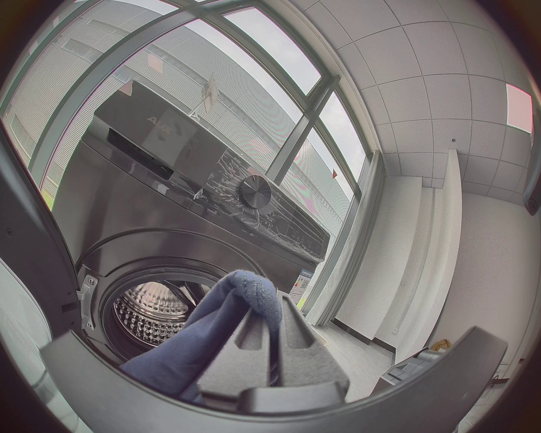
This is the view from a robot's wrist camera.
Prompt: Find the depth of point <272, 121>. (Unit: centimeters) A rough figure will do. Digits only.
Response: 116

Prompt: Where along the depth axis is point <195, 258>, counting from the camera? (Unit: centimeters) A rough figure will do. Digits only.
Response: 23

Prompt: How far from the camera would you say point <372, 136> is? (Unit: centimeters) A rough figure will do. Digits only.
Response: 184

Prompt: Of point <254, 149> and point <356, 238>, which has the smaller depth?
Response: point <254, 149>

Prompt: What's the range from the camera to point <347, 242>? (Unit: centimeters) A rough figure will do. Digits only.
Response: 178

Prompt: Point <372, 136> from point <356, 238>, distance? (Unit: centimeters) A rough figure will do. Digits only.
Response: 163

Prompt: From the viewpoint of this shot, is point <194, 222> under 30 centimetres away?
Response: Yes.

